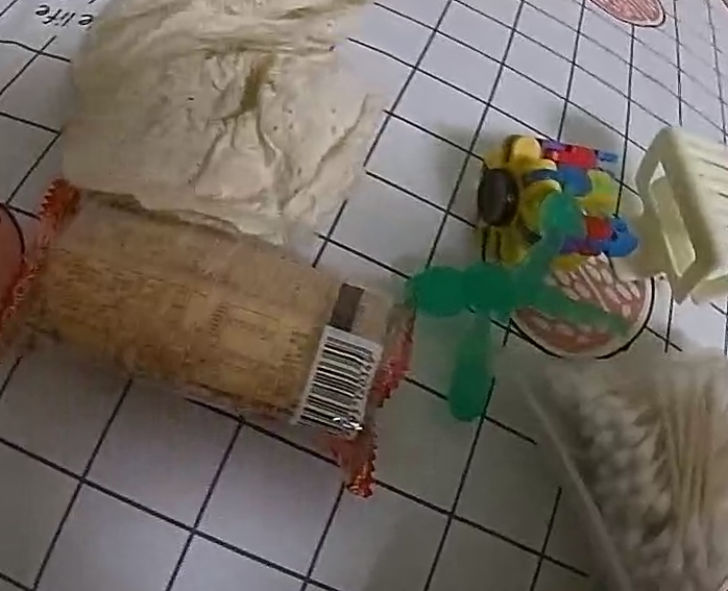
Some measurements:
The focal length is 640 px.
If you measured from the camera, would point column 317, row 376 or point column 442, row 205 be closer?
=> point column 317, row 376
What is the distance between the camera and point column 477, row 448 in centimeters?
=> 16.8
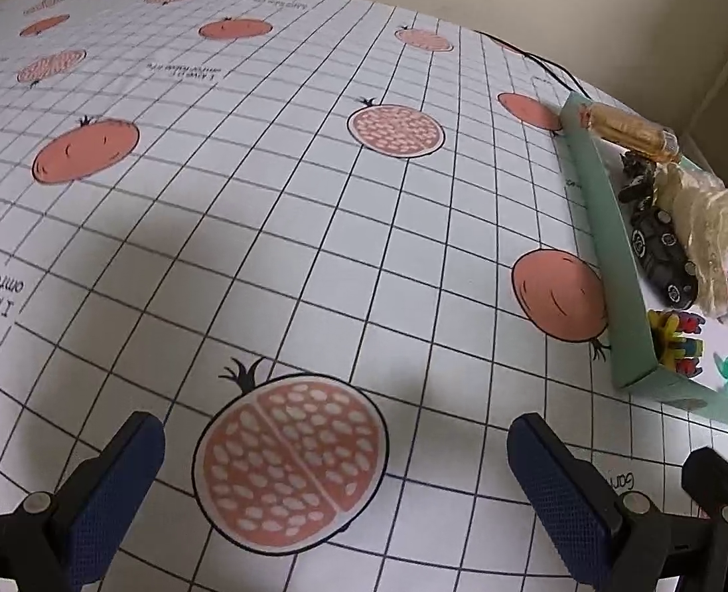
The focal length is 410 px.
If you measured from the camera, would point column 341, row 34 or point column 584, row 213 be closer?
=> point column 584, row 213
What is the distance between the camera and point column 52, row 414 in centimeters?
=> 11.7
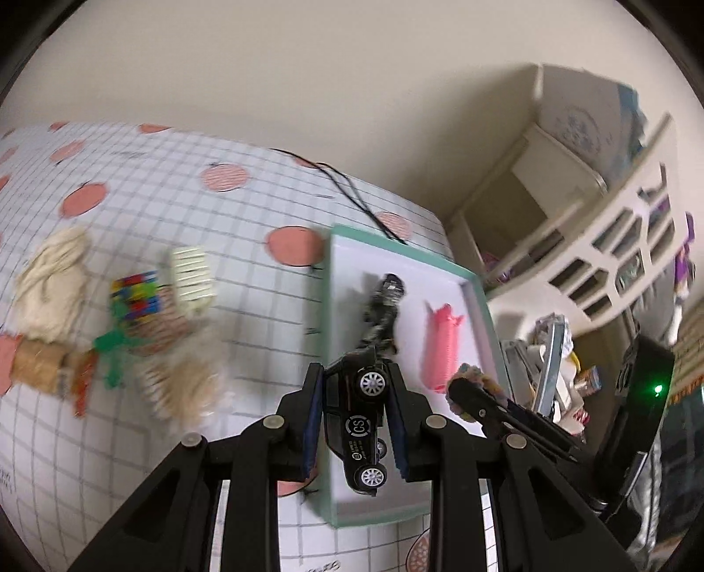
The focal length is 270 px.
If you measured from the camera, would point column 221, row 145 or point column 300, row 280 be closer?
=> point column 300, row 280
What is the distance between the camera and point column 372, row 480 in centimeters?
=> 10.1
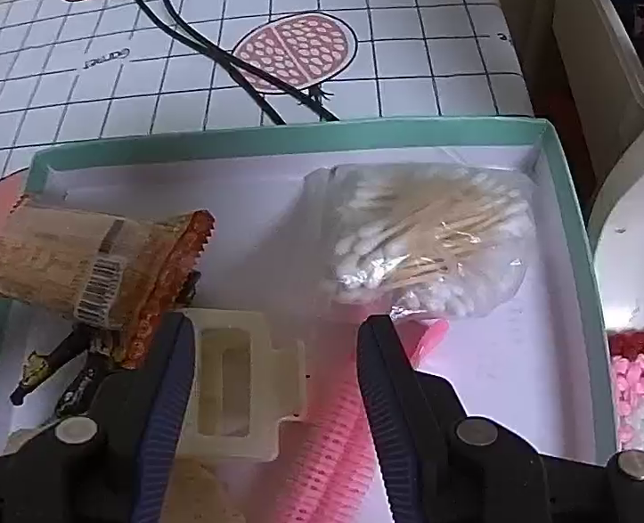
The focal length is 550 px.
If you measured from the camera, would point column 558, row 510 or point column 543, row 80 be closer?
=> point column 558, row 510
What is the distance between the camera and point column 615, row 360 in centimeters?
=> 20.0
